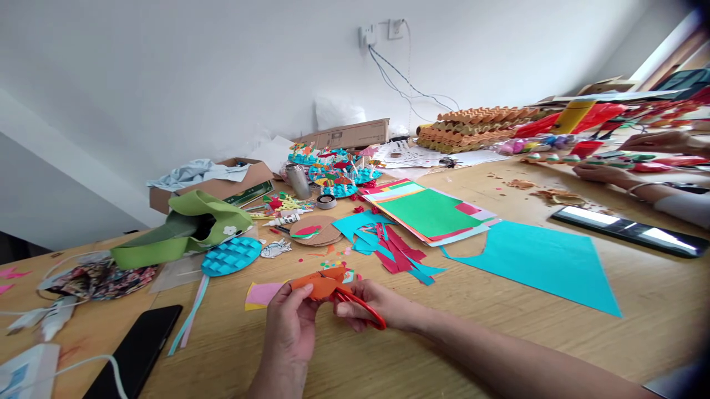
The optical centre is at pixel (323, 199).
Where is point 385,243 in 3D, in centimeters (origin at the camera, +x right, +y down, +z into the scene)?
(14.9, 14.2, 42.0)

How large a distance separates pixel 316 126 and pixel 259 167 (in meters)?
0.569

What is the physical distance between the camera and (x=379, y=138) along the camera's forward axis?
0.782 m

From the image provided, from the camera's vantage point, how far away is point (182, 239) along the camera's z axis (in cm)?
37.5

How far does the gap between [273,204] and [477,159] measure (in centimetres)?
90.4

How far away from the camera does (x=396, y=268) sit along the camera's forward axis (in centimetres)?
35.9

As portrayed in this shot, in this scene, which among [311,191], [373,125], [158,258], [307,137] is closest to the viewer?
[158,258]

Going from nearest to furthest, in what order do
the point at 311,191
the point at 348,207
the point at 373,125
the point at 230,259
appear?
the point at 230,259 → the point at 348,207 → the point at 311,191 → the point at 373,125

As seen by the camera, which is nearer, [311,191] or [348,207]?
[348,207]

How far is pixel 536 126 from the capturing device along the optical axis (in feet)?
2.664

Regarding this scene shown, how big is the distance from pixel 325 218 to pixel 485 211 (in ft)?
1.409

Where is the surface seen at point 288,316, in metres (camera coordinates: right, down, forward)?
(-0.044, 0.192, 0.214)

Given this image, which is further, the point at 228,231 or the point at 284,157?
the point at 284,157

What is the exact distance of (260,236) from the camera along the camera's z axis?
20.78 inches

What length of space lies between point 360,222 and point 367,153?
37.2 centimetres

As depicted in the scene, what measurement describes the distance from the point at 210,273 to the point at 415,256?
18.68 inches

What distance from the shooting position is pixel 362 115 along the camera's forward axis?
2.947 feet

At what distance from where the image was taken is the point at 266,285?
372 millimetres

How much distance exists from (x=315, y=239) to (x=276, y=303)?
215 mm

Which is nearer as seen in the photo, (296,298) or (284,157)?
(296,298)

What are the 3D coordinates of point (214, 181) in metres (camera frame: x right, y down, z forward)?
(-0.363, -0.076, 0.575)

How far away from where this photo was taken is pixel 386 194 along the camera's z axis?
0.606 m

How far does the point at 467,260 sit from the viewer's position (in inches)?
13.84
